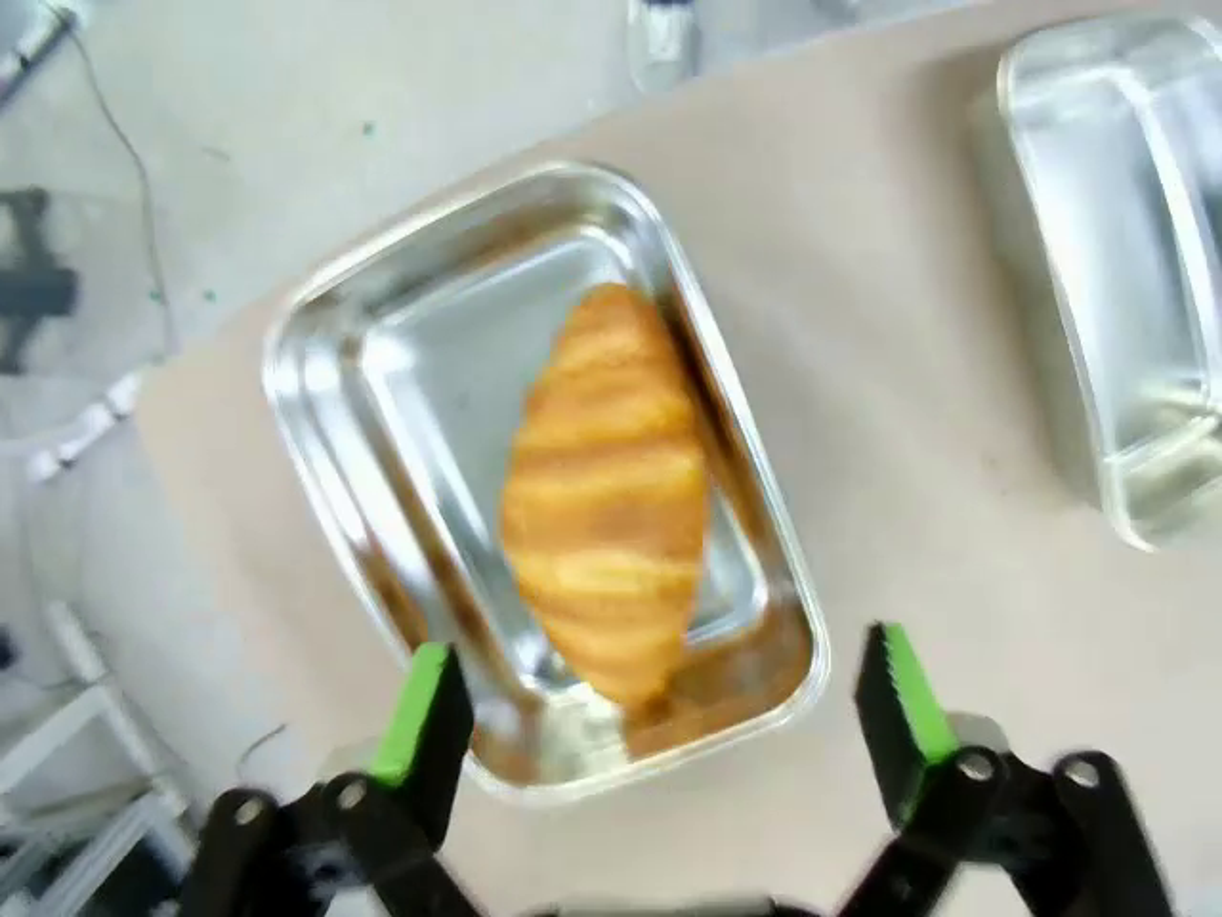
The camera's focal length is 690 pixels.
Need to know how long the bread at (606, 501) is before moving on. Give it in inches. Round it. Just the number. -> 5
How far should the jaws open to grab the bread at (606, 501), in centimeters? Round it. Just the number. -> 6
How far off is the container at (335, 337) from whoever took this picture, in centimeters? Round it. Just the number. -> 22
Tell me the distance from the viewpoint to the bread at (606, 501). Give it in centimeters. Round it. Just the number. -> 20
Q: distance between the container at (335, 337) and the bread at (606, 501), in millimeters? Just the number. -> 105
